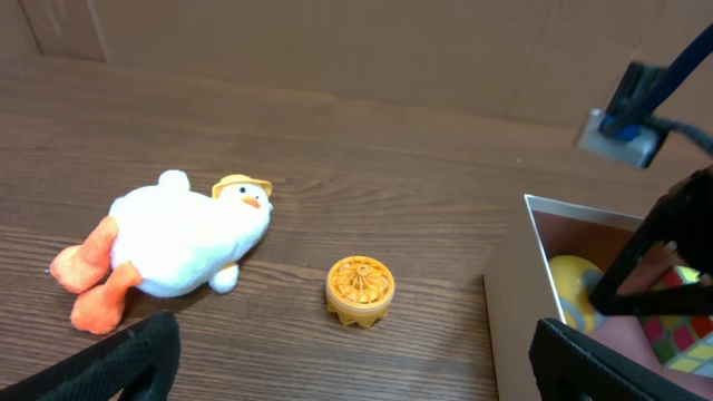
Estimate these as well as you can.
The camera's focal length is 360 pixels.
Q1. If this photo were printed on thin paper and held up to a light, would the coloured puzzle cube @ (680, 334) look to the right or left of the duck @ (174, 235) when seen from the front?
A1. right

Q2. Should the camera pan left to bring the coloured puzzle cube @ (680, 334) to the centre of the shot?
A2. no

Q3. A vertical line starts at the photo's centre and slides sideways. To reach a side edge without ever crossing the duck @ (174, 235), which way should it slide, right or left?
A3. right

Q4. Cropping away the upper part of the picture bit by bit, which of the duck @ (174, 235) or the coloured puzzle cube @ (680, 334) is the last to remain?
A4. the coloured puzzle cube

